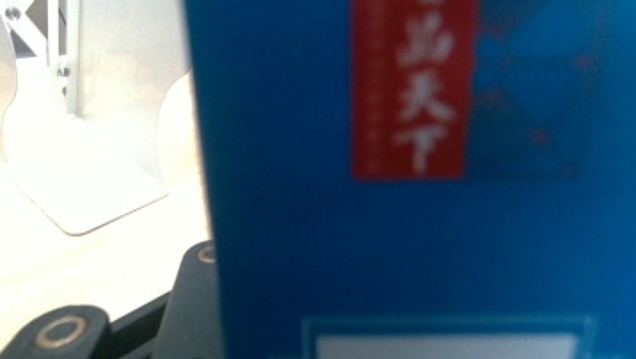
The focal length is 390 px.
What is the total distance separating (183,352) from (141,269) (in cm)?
23.2

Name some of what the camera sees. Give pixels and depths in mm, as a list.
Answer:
- blue book (427, 251): 47 mm

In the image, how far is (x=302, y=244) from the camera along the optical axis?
0.156 ft

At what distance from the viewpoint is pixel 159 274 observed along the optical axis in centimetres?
26.6

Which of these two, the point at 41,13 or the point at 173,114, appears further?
the point at 173,114

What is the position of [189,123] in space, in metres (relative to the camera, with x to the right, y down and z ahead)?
(-0.143, -0.062, 0.423)

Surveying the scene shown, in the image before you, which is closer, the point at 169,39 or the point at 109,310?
the point at 109,310

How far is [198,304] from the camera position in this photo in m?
0.069

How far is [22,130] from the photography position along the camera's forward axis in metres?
0.319

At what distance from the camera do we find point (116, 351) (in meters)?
0.072

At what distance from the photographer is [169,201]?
323mm

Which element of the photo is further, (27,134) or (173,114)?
(173,114)

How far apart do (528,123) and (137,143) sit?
0.337m

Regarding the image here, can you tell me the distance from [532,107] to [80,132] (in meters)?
0.388

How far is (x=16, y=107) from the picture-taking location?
34.1 cm

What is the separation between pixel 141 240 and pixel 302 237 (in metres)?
0.270

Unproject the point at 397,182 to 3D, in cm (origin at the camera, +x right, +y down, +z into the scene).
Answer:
(0.9, 0.0, 4.4)

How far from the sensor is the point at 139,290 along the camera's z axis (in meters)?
0.251
